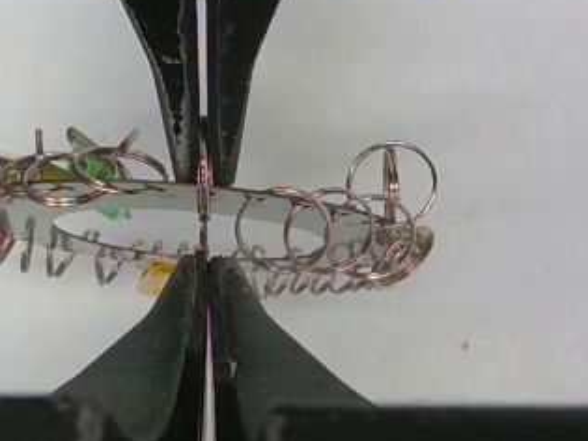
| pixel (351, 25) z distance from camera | 408 millimeters |
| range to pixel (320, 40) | 401 millimeters |
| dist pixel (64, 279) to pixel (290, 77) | 159 millimeters |
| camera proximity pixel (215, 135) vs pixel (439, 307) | Pixel (215, 135) |
